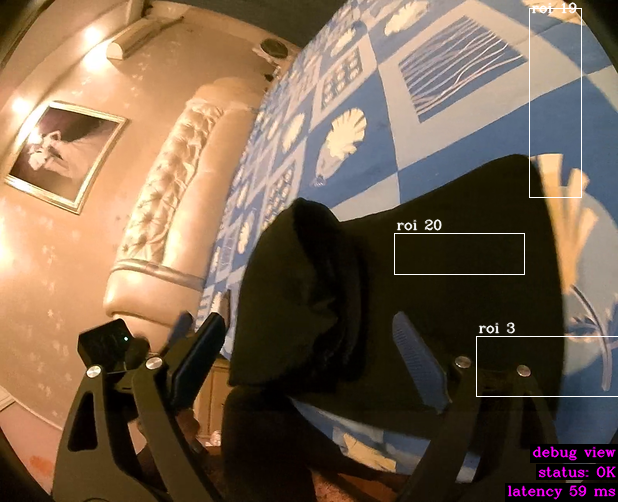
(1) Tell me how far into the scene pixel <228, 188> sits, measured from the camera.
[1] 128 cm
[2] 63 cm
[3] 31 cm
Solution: [1] 128 cm
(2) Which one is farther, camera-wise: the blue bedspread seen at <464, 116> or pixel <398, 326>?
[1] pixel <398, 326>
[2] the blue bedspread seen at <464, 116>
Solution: [2] the blue bedspread seen at <464, 116>
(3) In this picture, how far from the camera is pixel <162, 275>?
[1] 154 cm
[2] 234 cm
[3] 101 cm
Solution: [3] 101 cm
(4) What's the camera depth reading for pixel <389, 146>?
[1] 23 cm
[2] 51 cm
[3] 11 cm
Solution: [1] 23 cm
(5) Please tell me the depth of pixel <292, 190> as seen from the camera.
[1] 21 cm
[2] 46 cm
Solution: [2] 46 cm
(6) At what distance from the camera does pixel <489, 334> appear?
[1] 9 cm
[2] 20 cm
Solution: [1] 9 cm
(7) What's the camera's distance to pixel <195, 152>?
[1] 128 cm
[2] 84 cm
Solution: [1] 128 cm
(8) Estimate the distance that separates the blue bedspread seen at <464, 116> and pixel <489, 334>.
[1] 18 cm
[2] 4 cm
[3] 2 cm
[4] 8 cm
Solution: [1] 18 cm
